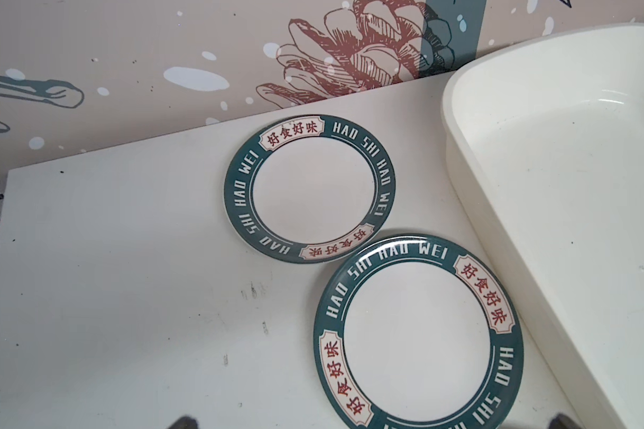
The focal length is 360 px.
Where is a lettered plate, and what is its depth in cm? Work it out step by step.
Position in the image: (417, 326)
Endpoints: (315, 357), (521, 337)
Size in pixels = √((521 - 315)² + (357 - 337)²) = 207 px
Physical size ≈ 17.8 cm
Depth = focal length · physical size / size in pixels = 360 · 17.8 / 207 = 31.0 cm
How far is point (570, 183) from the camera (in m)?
0.400
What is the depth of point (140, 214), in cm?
37.2
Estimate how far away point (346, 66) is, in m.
0.455
